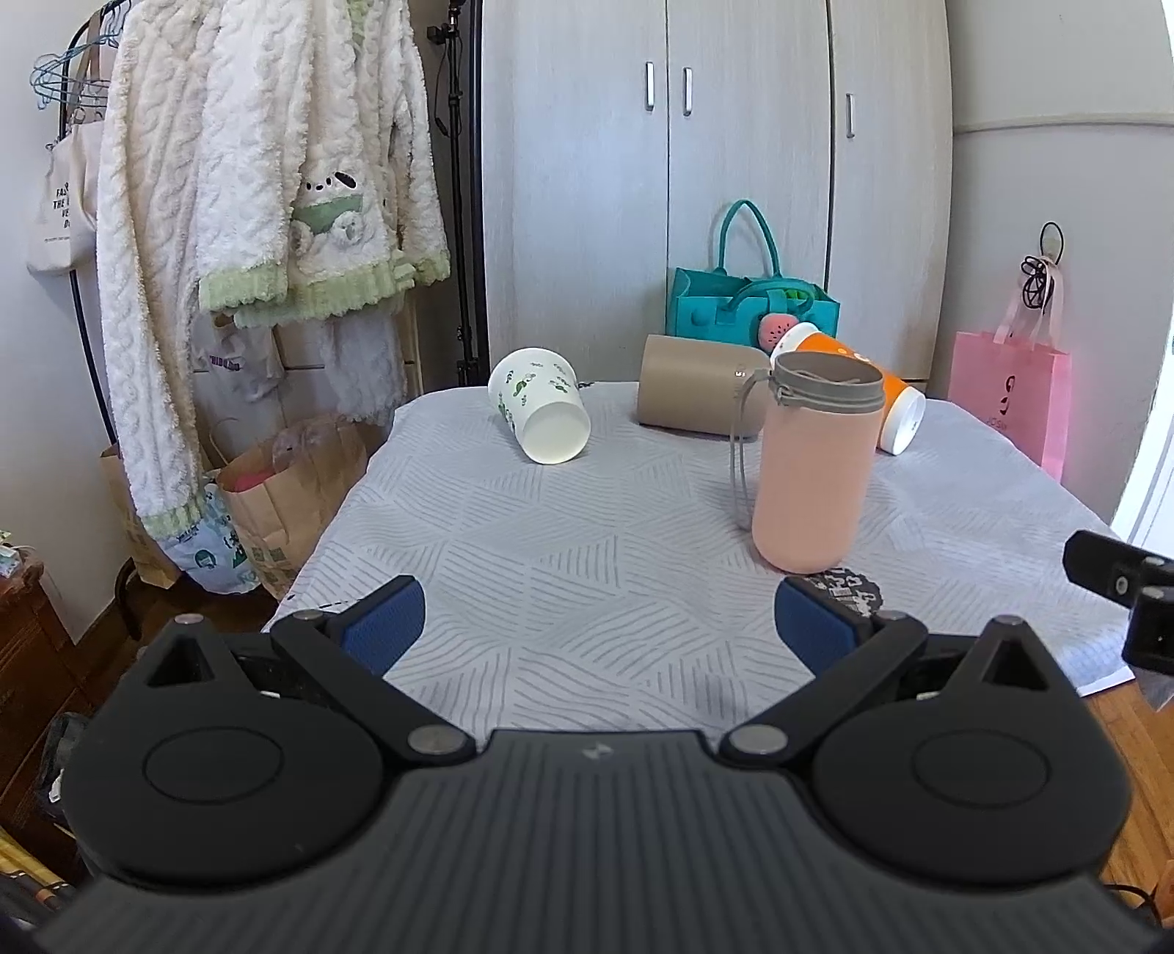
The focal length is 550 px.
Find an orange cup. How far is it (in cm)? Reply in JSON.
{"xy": [897, 394], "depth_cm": 40.0}
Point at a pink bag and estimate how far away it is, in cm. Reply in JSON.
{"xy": [1010, 401], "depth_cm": 80.5}
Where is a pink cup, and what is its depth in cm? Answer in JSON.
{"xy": [815, 470], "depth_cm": 25.2}
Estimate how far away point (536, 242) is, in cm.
95.1
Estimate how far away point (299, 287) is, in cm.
61.0
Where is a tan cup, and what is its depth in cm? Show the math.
Pixel: (698, 395)
Edges: (697, 433), (709, 341)
Size in pixels = √((709 − 697)² + (433 − 341)²) = 93 px
Real size ≈ 7.4 cm
Distance from the camera = focal length × real size ÷ size in pixels = 550 × 7.4 ÷ 93 = 43.8 cm
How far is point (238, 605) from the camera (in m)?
1.02
